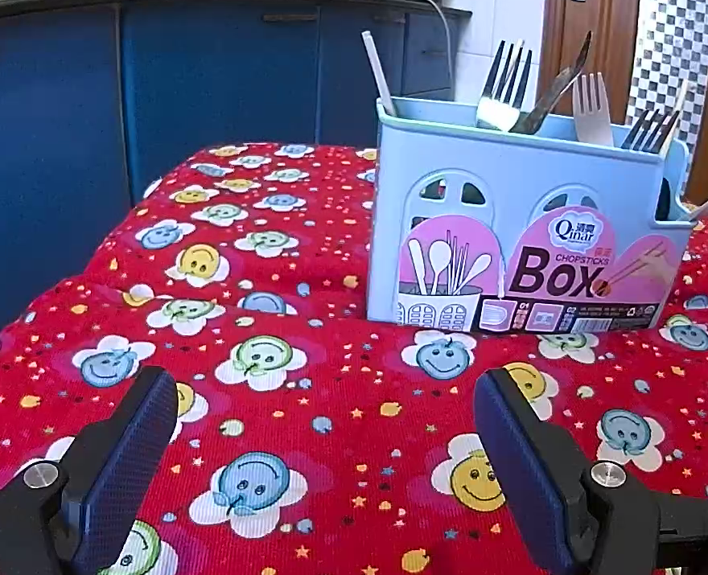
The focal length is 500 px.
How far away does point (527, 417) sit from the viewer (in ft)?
0.32

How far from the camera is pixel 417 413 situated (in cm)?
20.8

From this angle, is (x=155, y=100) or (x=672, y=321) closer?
(x=672, y=321)

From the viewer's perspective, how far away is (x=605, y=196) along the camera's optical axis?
0.726ft

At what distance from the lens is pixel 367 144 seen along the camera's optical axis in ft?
4.09

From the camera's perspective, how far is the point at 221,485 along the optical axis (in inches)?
6.62

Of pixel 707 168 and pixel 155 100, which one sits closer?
pixel 155 100

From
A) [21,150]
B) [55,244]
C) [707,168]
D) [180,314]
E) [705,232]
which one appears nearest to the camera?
[180,314]

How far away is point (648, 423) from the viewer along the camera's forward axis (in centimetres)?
19.7

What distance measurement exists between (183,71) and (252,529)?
732 mm

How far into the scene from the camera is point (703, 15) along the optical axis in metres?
1.04

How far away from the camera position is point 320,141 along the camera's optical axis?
1.07 m

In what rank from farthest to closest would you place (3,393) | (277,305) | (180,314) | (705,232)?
(705,232) > (277,305) > (180,314) > (3,393)

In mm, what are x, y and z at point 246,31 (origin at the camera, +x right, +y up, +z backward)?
(-186, 446, -775)

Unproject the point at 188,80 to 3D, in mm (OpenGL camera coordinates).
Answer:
(-265, 330, -717)

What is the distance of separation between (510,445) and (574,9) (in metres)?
1.60

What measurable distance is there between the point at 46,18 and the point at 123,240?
0.42m

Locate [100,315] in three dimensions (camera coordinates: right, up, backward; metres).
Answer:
(-0.137, -0.018, -0.246)

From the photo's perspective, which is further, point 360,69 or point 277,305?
point 360,69

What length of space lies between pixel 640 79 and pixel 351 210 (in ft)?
4.47

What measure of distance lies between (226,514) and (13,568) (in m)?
0.12

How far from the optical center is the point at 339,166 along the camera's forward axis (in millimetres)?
490

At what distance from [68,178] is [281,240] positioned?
458 millimetres
